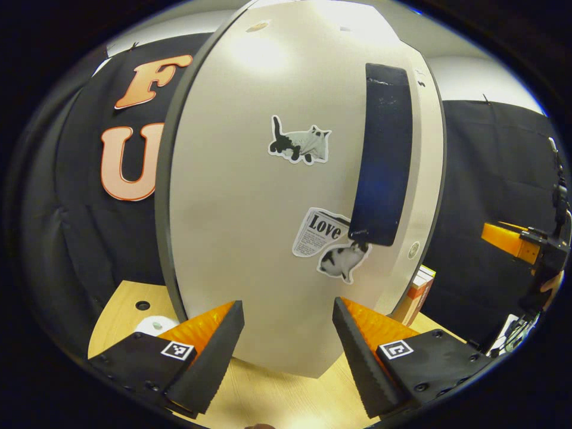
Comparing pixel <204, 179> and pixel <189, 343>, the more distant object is pixel <204, 179>.
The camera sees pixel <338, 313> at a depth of 12.7cm.
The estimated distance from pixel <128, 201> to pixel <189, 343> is 65.3cm.
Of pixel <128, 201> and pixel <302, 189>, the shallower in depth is pixel <302, 189>.
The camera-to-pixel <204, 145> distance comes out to 15.8cm.
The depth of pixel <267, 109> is 16.0cm.
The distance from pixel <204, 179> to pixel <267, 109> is 9.9cm.
